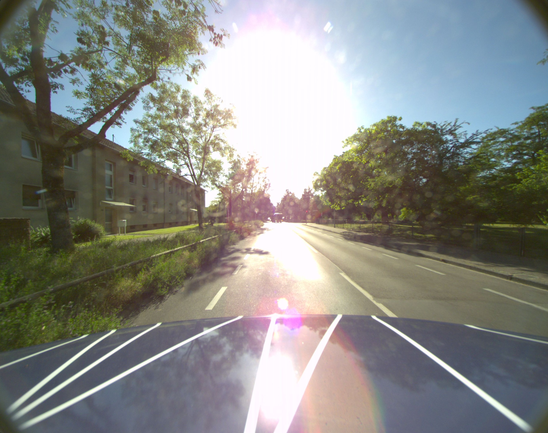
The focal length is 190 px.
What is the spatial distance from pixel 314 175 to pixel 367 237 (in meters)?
12.7

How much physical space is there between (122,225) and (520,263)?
2155 cm

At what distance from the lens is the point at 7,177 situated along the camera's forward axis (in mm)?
9536

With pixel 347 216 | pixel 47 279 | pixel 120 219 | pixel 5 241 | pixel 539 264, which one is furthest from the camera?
pixel 347 216

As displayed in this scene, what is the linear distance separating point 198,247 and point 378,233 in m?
14.9

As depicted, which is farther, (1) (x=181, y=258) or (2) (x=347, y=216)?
(2) (x=347, y=216)

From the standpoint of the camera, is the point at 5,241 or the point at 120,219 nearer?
the point at 5,241

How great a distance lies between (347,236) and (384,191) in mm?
4656

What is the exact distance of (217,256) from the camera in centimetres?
787

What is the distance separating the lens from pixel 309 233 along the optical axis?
19.9 meters

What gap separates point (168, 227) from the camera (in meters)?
26.0

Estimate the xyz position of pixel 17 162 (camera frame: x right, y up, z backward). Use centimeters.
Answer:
(-1326, 286, -991)

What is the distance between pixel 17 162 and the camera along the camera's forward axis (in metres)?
9.91

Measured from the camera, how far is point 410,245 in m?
10.9

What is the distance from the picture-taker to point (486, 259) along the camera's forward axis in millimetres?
7287

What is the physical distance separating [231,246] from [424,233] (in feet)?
43.5

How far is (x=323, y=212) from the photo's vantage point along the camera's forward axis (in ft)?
145

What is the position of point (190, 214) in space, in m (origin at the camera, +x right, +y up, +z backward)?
(-14.48, 0.78, -33.06)

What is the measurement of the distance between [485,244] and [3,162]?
924 inches

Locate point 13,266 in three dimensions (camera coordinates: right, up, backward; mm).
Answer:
(-5415, -992, -3980)

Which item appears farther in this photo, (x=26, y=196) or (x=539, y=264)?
(x=26, y=196)

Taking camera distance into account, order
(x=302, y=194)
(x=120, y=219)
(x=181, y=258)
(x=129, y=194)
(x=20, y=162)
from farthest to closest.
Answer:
(x=302, y=194)
(x=129, y=194)
(x=120, y=219)
(x=20, y=162)
(x=181, y=258)

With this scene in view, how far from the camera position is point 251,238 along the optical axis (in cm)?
1533
